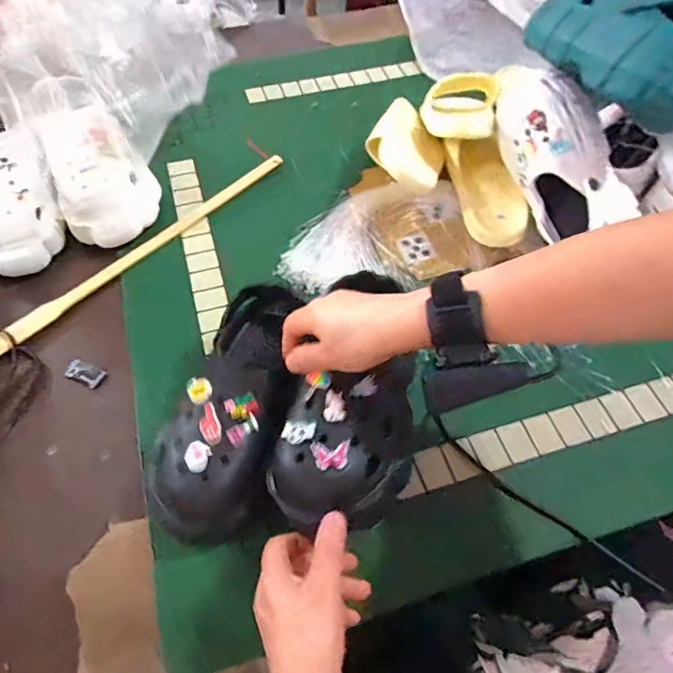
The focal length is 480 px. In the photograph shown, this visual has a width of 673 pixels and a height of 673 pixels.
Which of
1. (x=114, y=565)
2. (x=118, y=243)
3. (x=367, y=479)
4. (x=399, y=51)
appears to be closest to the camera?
(x=367, y=479)

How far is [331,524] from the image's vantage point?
35.9 centimetres

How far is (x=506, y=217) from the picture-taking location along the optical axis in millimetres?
637

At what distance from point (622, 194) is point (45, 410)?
2.244 ft

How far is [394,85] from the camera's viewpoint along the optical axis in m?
0.817

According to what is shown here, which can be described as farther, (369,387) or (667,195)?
(667,195)

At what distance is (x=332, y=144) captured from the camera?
730 millimetres

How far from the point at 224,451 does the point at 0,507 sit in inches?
9.55

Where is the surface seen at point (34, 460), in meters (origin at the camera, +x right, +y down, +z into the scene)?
(-0.302, 0.124, 0.476)

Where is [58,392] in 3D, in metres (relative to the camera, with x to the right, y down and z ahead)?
(-0.300, 0.061, 0.514)

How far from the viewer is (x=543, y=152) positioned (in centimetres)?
55.3

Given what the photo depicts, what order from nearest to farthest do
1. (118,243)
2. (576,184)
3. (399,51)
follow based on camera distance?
(576,184) → (118,243) → (399,51)

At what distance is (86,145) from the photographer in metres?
0.597

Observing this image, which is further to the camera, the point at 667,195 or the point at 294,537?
the point at 667,195

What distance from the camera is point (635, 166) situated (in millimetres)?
602

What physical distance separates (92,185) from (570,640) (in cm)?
66.9

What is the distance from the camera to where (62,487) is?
476 millimetres

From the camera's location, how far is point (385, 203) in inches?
25.48

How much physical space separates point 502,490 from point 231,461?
0.262m

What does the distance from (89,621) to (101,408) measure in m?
0.197

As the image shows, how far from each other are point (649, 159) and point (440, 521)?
48.9cm

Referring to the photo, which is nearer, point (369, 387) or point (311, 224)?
point (369, 387)

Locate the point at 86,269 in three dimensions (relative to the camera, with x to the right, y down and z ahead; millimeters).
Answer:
(-315, -84, 600)
